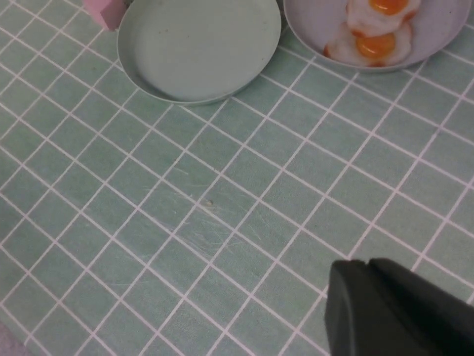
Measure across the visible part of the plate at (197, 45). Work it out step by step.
True size ≈ 17.8 cm
Edge pixels: (118, 52), (273, 52)
Size in pixels = 273 − 118 = 155 px
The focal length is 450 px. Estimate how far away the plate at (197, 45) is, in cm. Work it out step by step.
Distance from the camera = focal length × true size / size in pixels = 450 × 17.8 / 155 = 51.7 cm
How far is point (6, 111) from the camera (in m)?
0.55
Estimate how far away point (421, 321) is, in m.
0.09
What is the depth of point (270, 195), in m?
0.44
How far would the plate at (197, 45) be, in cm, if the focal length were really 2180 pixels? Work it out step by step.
Distance from the camera = focal length × true size / size in pixels = 2180 × 17.8 / 155 = 250.3 cm
